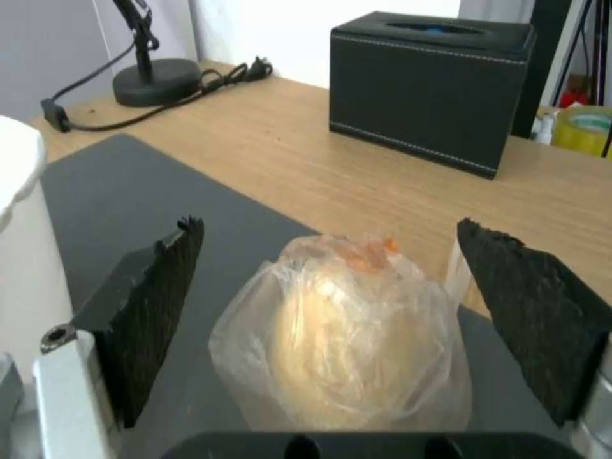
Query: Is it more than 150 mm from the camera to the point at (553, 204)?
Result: Yes.
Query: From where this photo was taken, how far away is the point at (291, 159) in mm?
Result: 344
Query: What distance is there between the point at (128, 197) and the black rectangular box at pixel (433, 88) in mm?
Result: 321
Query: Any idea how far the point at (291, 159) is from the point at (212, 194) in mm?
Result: 93
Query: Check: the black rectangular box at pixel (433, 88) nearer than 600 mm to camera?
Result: Yes.
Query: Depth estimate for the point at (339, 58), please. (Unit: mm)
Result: 365
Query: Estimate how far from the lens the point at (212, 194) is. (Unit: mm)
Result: 300
